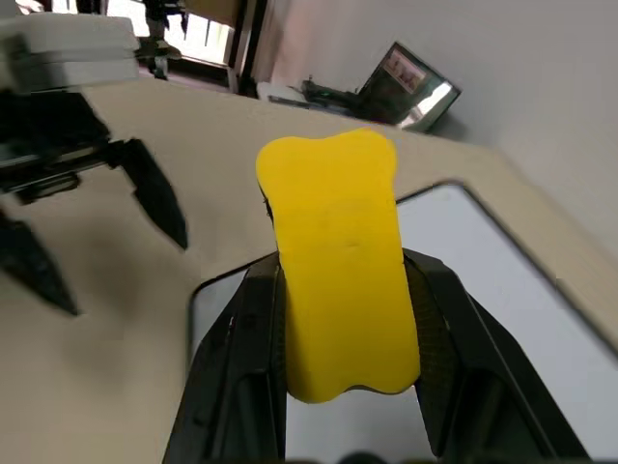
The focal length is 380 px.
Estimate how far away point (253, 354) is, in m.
0.063
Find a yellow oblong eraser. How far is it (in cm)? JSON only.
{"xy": [326, 188], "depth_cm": 8.9}
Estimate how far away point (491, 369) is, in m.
0.061
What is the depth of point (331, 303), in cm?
8.1
